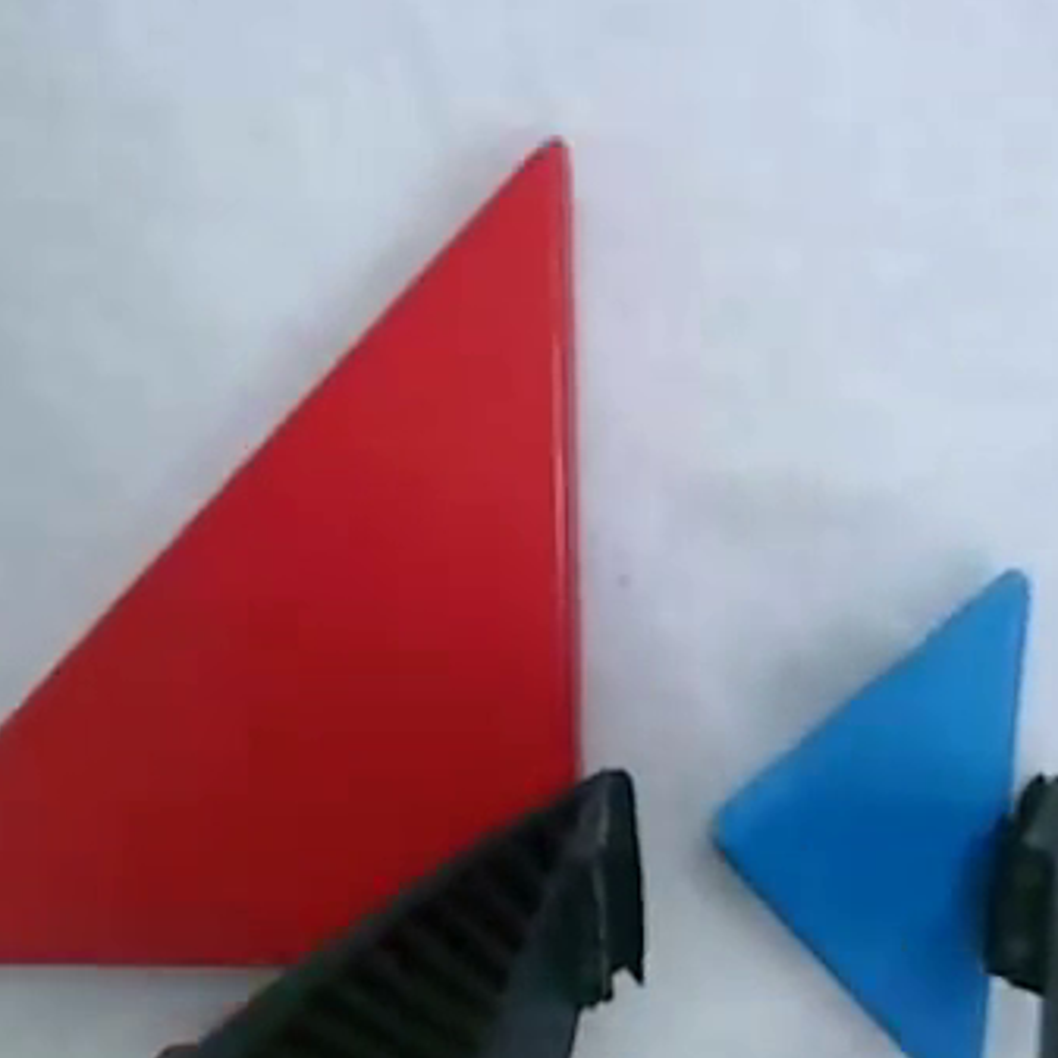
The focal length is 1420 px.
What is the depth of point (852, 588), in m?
0.128
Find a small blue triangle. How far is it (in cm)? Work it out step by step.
Location: (864, 833)
Edges: (722, 813), (990, 842)
Span in the image = sqrt((990 - 722)**2 + (842 - 813)**2) = 270 px
Physical span ~ 2.4 cm
Depth = focal length * physical span / span in the image = 1420 * 2.4 / 270 = 12.6 cm
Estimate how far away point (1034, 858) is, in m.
0.111
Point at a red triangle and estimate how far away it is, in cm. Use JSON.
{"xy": [328, 692], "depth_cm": 12.9}
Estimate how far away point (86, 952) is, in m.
0.135
